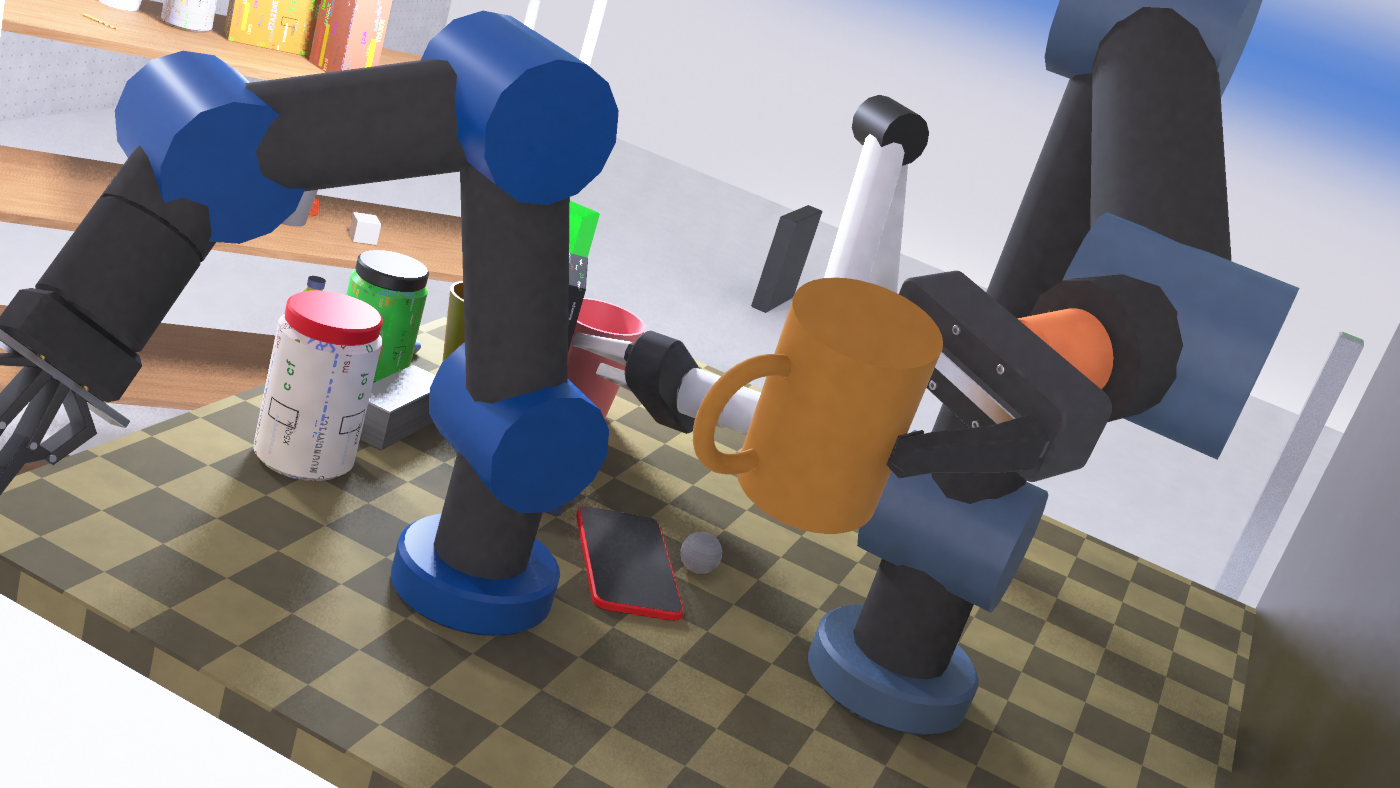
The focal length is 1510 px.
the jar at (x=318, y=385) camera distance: 121 cm
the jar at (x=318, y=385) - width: 8 cm
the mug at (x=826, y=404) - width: 8 cm
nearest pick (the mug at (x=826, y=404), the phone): The mug
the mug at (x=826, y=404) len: 12 cm
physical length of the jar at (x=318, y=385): 16 cm
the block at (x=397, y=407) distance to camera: 134 cm
